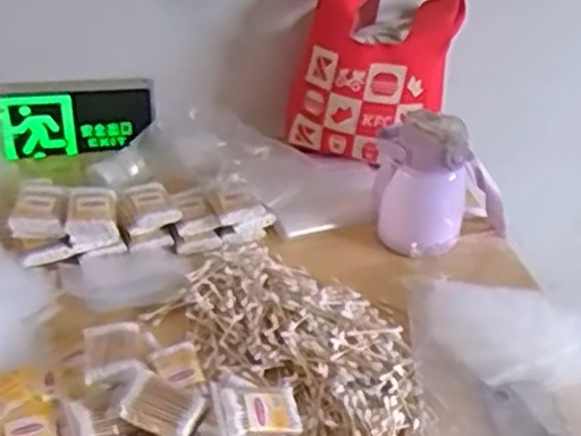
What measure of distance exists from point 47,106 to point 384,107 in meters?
0.458

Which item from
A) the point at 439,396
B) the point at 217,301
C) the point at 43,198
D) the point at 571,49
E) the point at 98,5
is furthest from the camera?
the point at 571,49

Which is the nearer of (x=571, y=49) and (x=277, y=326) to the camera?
(x=277, y=326)

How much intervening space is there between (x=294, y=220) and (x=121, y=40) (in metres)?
0.367

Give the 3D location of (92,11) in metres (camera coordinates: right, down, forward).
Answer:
(-0.261, -0.271, 1.061)

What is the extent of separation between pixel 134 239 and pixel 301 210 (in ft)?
0.674

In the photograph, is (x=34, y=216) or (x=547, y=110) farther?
(x=547, y=110)

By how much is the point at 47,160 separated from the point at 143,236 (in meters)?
0.256

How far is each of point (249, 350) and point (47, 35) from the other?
21.34 inches

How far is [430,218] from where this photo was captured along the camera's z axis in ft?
3.187

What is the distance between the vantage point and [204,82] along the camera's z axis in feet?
3.693

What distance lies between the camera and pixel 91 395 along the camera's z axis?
767mm

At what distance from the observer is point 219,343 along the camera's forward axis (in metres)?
0.818

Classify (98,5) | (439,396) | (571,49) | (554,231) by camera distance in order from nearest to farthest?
1. (439,396)
2. (98,5)
3. (571,49)
4. (554,231)

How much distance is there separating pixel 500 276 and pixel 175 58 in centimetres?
55.0

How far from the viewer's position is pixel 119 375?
2.512ft

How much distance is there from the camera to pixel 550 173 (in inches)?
62.38

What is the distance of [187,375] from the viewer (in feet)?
2.530

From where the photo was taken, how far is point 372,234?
1018mm

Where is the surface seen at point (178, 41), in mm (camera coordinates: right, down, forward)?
(-158, -250, 1134)

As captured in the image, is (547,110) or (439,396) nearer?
(439,396)

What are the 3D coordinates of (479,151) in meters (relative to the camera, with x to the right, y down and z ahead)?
(0.374, -0.130, 1.545)

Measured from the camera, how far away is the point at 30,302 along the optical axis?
2.849ft
